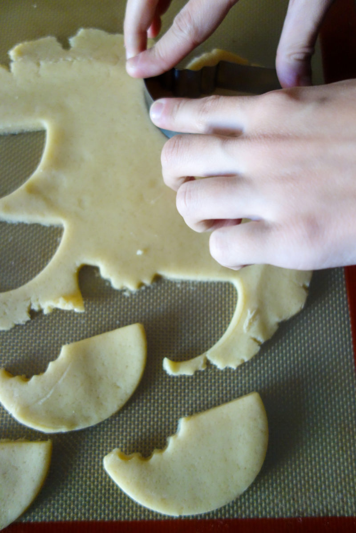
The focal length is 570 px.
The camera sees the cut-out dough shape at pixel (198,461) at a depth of 26.1 cm.
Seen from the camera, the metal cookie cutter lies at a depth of 29.8 cm.
